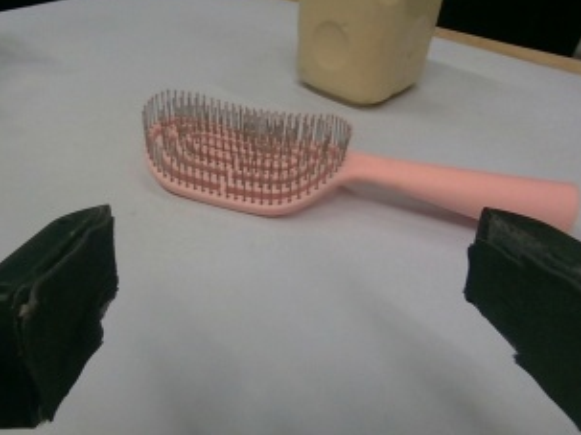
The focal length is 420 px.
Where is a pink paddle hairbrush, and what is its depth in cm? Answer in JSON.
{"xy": [254, 161], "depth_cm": 23.7}
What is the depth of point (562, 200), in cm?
18.3
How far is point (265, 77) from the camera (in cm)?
35.5
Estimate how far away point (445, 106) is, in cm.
31.1
